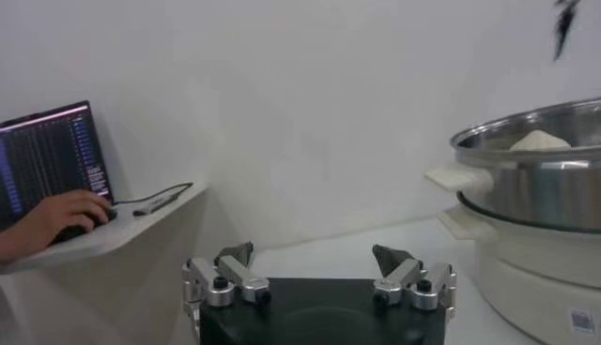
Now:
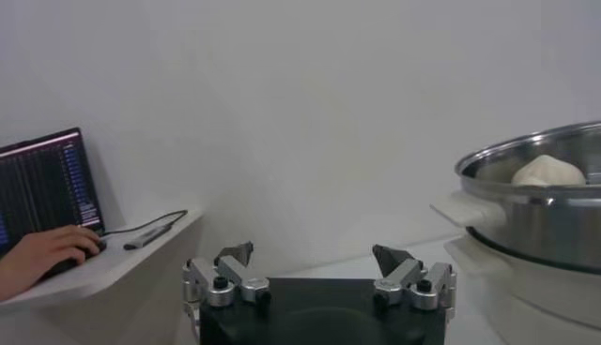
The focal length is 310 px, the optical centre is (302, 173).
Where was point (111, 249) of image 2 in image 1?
[120, 217]
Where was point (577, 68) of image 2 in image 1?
[580, 49]
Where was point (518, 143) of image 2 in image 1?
[513, 121]
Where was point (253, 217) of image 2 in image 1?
[255, 192]
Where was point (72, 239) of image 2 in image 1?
[84, 204]
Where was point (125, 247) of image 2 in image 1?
[134, 214]
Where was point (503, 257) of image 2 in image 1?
[490, 221]
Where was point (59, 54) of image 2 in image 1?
[68, 28]
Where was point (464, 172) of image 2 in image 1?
[459, 144]
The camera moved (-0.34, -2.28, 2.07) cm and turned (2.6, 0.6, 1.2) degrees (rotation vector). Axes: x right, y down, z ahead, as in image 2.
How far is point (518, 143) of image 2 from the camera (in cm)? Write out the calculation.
Same point in image 1: (513, 121)
Lens distortion: small
With the camera's turn undone = (513, 121) rotated by (-2.6, -0.6, -1.2) degrees = (506, 131)
Shift in x = 506 - 518 = -12 px
Pixels from centre = 506 - 302 = 204 px
Depth = (focal length * move right - pixels from centre * move ahead) / shift = (310 * (-0.34) - 204 * 2.07) / (-12) = (-105.4 - 422.28) / (-12) = -527.68 / (-12) = 44.0 cm
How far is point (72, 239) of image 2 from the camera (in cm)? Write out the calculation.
Same point in image 1: (84, 204)
Lens distortion: small
With the camera's turn undone = (84, 204) rotated by (-2.6, -0.6, -1.2) degrees = (79, 223)
Shift in y = 223 - 239 = -16 px
Pixels from centre = 223 - 173 = 50 px
Depth = (focal length * move down - pixels from centre * move ahead) / shift = (310 * (-2.28) - 50 * 2.07) / (-16) = (-706.8 - 103.5) / (-16) = -810.3 / (-16) = 50.6 cm
